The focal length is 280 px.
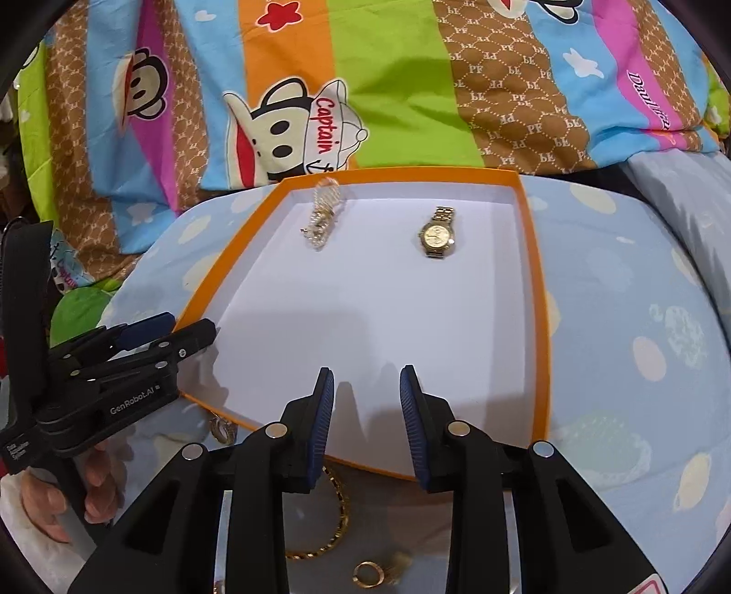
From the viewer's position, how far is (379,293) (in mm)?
174

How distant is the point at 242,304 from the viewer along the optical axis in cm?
19.3

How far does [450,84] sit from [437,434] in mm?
371

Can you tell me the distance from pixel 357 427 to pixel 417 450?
53 mm

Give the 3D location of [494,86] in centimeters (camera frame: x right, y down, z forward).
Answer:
(15.5, -27.0, 24.0)

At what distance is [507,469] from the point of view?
0.205 ft

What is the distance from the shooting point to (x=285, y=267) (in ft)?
0.678

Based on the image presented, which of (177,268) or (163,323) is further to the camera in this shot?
(177,268)

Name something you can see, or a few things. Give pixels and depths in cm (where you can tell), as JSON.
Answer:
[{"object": "striped cartoon-monkey blanket", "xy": [389, 82], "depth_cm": 27.0}, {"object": "orange-rimmed box", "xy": [540, 320], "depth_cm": 12.3}, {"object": "gold chain", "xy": [336, 517]}, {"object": "pearl bracelet", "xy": [322, 214]}, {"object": "gold watch", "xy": [436, 233], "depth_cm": 17.9}]

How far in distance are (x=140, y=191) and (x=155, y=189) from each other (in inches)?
1.36

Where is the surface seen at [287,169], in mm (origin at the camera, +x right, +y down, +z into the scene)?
(-105, -182, 330)

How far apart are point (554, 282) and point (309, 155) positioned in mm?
322

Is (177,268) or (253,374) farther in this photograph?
(177,268)

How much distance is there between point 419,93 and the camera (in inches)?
10.88

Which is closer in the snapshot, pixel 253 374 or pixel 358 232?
pixel 253 374

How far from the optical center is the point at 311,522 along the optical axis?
0.327 ft

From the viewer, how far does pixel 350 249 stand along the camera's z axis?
0.668 ft

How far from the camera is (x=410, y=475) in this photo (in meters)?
0.105
